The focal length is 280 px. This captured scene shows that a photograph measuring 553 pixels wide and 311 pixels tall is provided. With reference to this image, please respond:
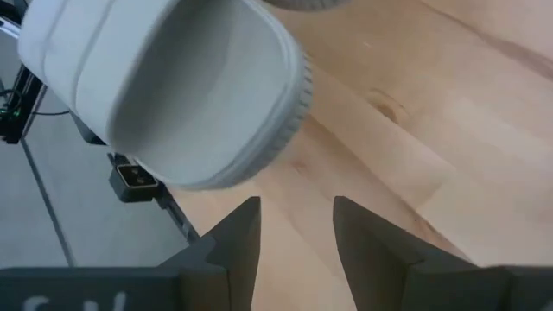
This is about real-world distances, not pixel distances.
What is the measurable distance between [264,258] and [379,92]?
202 mm

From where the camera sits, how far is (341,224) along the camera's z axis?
95 millimetres

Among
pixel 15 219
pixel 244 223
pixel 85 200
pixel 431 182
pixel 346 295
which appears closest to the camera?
pixel 244 223

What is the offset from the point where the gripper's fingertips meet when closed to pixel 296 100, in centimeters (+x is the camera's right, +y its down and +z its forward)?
(-0.1, -4.1, 0.3)

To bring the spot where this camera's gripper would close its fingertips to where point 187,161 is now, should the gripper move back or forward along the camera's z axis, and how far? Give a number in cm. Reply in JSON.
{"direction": "forward", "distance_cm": 2.3}

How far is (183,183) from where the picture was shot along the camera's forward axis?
0.132 m

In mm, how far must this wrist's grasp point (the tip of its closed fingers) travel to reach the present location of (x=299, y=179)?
176

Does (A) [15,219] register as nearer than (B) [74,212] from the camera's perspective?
No

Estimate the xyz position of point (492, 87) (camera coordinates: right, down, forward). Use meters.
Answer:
(0.165, -0.053, 0.210)

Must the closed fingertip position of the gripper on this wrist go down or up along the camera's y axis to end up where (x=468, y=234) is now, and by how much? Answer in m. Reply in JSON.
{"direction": "down", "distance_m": 0.040}

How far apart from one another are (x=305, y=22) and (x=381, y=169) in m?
0.173

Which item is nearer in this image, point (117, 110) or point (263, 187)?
point (117, 110)

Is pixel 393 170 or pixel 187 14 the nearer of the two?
pixel 187 14

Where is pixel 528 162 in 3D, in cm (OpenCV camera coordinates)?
(18.0, 0.4, 19.5)

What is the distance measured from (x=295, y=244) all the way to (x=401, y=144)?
138 mm

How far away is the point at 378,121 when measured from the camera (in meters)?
0.250

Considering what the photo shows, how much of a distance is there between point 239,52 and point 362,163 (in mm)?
172

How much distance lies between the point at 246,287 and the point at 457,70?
23.7 centimetres

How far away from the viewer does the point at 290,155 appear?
11.52 inches

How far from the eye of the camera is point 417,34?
240 millimetres

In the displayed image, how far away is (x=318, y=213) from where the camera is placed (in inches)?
10.69

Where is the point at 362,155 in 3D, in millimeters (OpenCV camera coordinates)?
(81, -1, 254)

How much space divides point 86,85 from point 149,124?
0.100ft

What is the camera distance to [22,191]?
268.0cm

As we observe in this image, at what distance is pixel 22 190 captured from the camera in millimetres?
2694

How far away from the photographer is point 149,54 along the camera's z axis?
0.112m

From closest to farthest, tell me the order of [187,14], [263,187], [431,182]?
[187,14] → [431,182] → [263,187]
